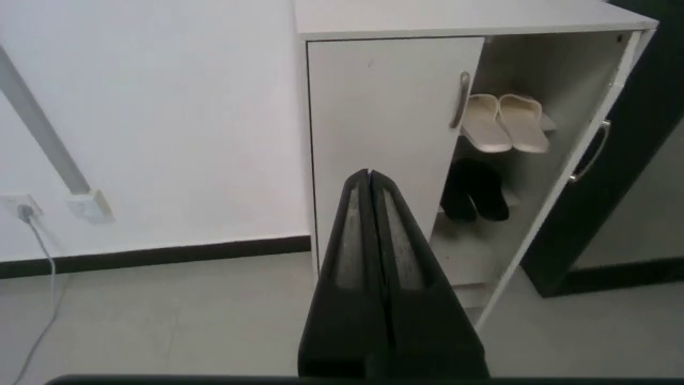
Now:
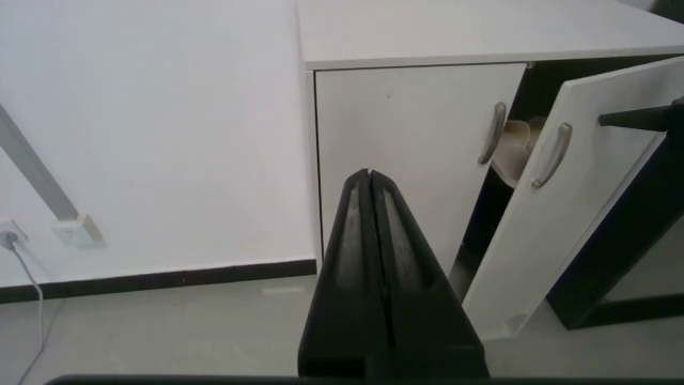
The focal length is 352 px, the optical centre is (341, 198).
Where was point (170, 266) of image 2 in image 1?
[174, 242]
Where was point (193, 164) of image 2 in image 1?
[198, 141]
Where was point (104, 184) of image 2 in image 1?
[115, 160]
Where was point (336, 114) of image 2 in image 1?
[325, 80]
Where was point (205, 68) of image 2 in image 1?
[210, 51]
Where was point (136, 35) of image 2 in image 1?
[149, 20]
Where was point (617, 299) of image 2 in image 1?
[585, 267]
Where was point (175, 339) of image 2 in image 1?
[179, 308]
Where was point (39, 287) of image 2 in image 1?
[52, 260]
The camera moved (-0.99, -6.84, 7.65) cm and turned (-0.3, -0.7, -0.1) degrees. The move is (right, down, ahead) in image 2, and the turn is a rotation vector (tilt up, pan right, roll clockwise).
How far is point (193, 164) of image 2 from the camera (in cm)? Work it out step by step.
Match in image 1: (198, 141)
Lens distortion: small
With the camera's turn undone = (198, 141) rotated by (0.3, 0.7, 0.1) degrees = (203, 139)
Parallax in y = 139 - 164 = -25 px
Pixels from centre = 139 - 198 = -59 px
Depth = (focal length × move down - pixels from centre × move ahead) / parallax = (352 × (-6.84) - (-59) × 7.65) / (-25) = (-2407.68 - (-451.35)) / (-25) = -1956.33 / (-25) = 78.3 cm
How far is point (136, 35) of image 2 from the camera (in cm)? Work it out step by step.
Match in image 1: (149, 20)
Lens distortion: small
With the camera's turn undone = (149, 20) rotated by (0.3, 0.7, 0.1) degrees = (154, 19)
Parallax in x = 154 - 136 = 18 px
Pixels from centre = 154 - 341 = -187 px
Depth = (focal length × move right - pixels from centre × move ahead) / parallax = (352 × (-0.99) - (-187) × 7.65) / 18 = (-348.48 - (-1430.55)) / 18 = 1082.07 / 18 = 60.1 cm
